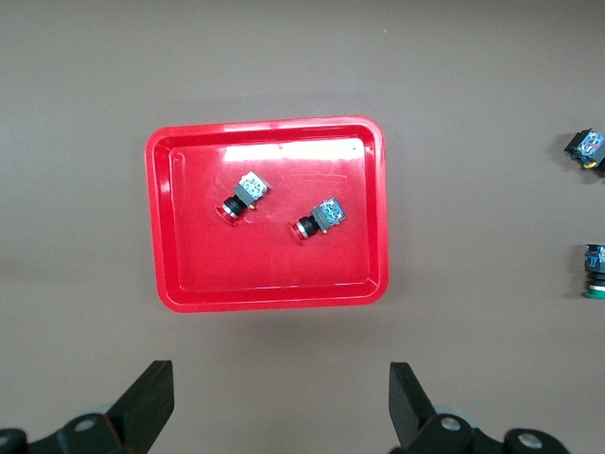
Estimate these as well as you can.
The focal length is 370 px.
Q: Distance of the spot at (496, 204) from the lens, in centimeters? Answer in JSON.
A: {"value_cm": 53.5}
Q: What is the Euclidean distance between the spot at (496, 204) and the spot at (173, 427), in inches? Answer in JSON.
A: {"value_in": 23.8}
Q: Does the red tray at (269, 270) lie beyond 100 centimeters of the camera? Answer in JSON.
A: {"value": false}
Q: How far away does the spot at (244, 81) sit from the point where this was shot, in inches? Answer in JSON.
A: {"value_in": 20.7}
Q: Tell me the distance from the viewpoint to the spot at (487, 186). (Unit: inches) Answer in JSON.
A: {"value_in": 21.0}
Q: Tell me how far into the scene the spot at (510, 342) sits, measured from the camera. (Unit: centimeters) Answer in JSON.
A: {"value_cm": 55.3}
